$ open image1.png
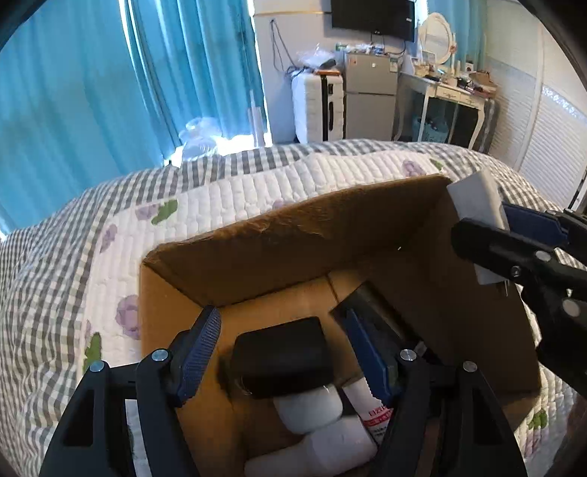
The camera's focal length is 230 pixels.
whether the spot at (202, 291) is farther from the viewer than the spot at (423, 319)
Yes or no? no
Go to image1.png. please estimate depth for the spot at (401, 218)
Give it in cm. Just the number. 17.2
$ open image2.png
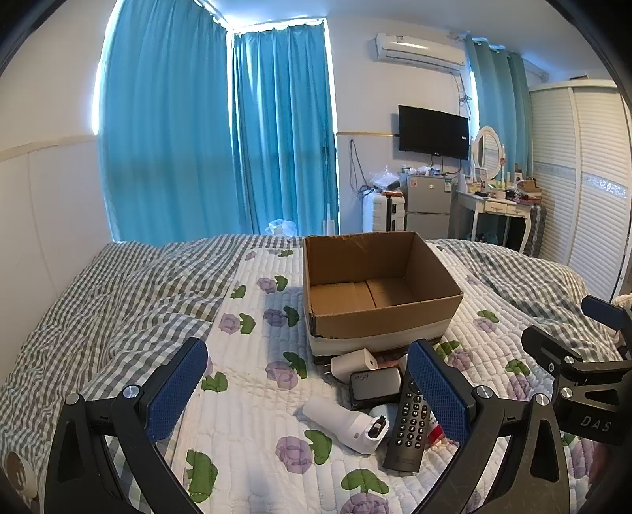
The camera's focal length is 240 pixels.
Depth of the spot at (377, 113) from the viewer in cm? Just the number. 177.6
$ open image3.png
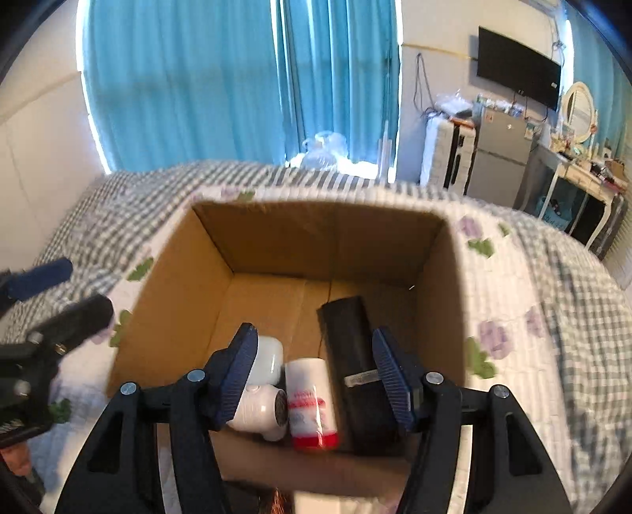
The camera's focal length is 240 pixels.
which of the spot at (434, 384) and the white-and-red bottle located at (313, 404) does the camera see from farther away white-and-red bottle located at (313, 404)
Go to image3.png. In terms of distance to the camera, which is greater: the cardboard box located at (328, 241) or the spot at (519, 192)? spot at (519, 192)
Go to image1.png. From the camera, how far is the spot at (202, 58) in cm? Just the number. 129.9
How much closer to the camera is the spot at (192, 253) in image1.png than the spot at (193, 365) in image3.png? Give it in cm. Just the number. 8.6
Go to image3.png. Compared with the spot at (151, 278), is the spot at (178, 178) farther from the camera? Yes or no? yes
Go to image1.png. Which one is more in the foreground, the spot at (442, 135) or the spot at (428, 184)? spot at (428, 184)
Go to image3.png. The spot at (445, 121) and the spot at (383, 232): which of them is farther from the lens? spot at (445, 121)
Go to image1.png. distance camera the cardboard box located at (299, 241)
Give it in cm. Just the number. 15.1
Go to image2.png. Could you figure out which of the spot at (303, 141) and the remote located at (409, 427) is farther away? spot at (303, 141)
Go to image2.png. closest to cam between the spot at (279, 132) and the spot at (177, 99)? spot at (177, 99)
